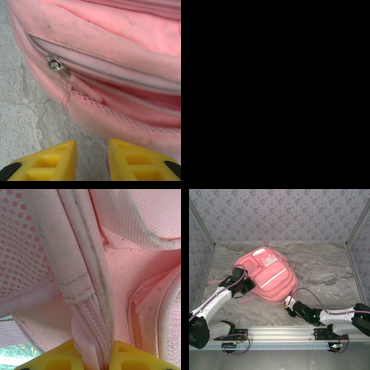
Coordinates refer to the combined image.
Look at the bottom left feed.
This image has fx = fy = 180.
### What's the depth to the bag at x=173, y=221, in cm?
roughly 8.3 centimetres

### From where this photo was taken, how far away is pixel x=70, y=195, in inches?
roughly 2.5 inches

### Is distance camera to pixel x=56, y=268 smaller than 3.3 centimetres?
no

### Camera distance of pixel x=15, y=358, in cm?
roughly 17.5 centimetres

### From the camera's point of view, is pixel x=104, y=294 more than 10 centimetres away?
no

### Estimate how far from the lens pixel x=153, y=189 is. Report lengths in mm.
roughly 75 millimetres

